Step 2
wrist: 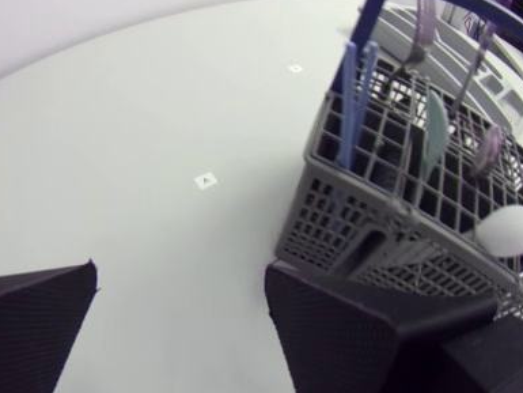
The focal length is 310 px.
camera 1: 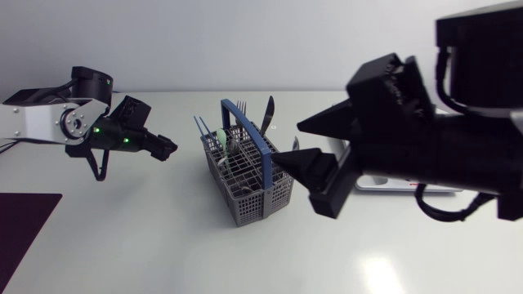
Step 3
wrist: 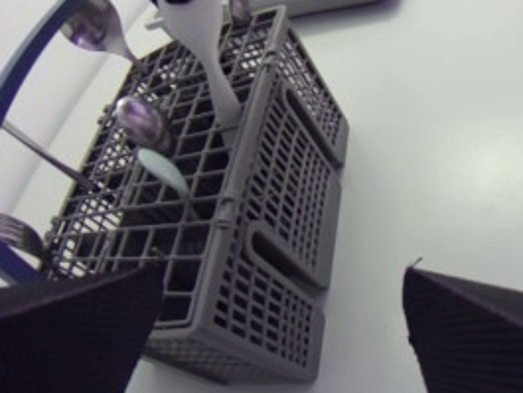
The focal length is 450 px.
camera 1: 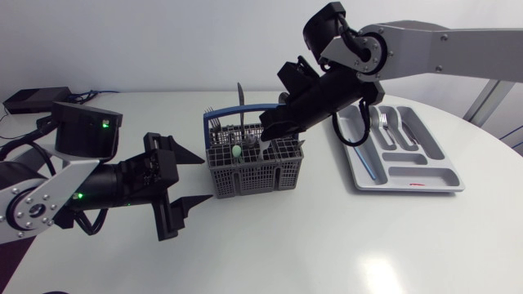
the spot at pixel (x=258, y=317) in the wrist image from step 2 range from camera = 219 mm
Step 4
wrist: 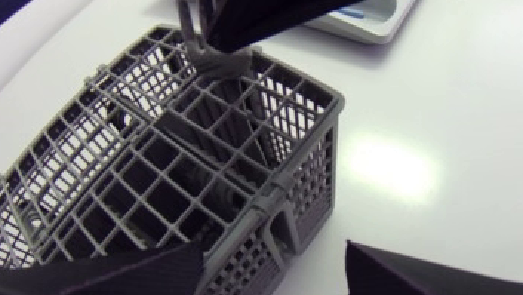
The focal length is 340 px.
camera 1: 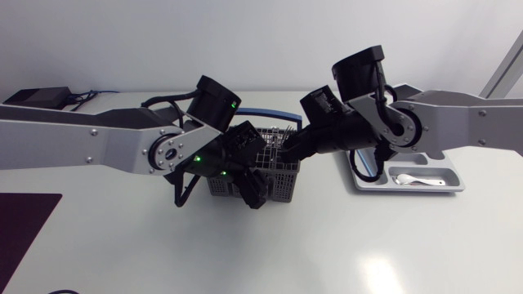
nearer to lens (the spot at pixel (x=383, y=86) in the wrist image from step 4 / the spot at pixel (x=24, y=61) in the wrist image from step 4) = The spot at pixel (x=383, y=86) in the wrist image from step 4
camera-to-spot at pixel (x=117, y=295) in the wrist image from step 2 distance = 209 mm
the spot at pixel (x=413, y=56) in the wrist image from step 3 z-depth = 360 mm
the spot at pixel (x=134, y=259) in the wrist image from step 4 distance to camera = 70 mm
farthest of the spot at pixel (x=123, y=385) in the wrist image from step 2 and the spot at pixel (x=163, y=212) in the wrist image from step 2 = The spot at pixel (x=163, y=212) in the wrist image from step 2
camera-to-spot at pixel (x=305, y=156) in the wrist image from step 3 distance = 276 mm
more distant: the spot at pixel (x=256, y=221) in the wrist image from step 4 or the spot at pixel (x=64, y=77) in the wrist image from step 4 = The spot at pixel (x=64, y=77) in the wrist image from step 4
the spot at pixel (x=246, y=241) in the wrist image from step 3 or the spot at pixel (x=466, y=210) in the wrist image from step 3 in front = The spot at pixel (x=246, y=241) in the wrist image from step 3
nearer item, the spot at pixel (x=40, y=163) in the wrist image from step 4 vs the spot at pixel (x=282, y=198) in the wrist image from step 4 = The spot at pixel (x=282, y=198) in the wrist image from step 4
